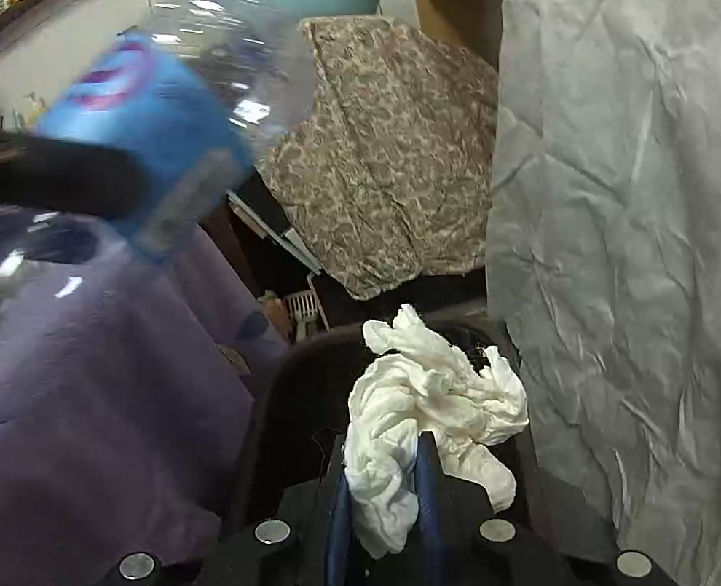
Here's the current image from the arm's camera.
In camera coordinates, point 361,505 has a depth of 10.3 cm.
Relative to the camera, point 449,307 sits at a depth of 102.5 cm.
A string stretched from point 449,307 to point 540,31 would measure 67.4 cm.
